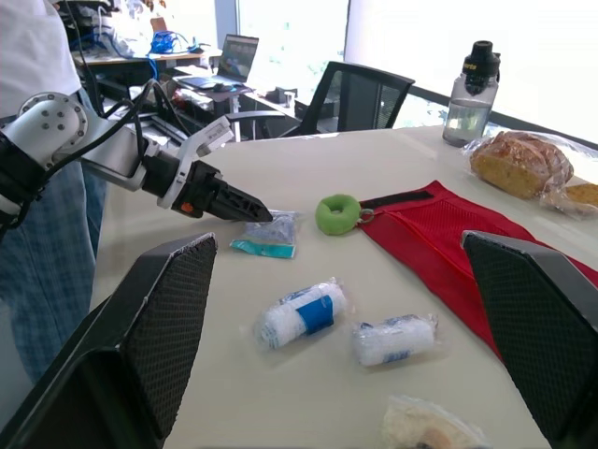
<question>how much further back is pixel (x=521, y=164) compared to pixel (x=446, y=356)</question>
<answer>about 24.2cm</answer>
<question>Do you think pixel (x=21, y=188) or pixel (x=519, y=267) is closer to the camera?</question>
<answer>pixel (x=519, y=267)</answer>
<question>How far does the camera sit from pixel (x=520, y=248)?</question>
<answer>about 8.0cm</answer>
